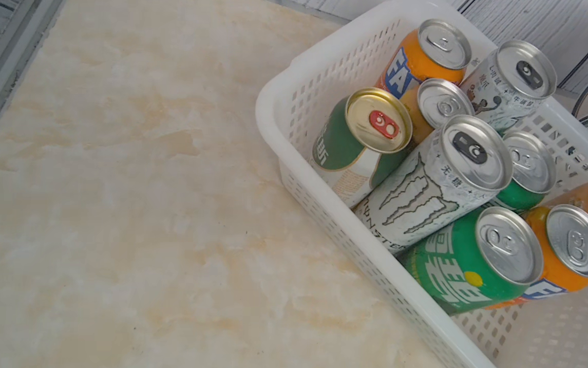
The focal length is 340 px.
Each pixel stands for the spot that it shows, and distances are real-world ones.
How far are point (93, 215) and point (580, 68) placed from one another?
663 mm

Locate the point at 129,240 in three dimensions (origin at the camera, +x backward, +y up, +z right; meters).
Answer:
(-0.287, -0.045, -0.139)

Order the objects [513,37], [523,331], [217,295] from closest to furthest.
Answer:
[217,295]
[523,331]
[513,37]

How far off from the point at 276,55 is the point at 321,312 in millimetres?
273

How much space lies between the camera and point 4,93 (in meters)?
0.315

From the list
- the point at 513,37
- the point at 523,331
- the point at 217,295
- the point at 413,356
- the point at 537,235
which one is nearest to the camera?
the point at 537,235

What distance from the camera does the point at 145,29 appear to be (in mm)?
374

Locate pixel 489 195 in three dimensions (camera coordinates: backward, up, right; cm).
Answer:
(-22.8, -0.7, 12.6)

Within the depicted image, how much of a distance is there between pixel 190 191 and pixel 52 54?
7.54 inches

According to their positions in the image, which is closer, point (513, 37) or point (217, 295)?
point (217, 295)

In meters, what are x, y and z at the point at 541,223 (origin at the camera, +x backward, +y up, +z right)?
(-0.256, -0.027, 0.179)

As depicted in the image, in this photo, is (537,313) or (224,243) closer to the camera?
(224,243)

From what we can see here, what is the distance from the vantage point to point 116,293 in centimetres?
26.9

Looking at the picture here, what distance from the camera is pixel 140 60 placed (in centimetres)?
35.7

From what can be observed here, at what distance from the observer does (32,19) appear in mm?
354

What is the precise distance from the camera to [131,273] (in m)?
0.278

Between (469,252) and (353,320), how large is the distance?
0.118 meters

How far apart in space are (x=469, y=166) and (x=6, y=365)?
34.0 centimetres

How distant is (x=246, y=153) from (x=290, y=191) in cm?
5.7

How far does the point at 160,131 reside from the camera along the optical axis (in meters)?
0.332

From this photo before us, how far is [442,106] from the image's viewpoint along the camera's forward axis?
26.9 centimetres

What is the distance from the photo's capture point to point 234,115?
14.23 inches

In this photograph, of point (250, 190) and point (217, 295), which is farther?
point (250, 190)
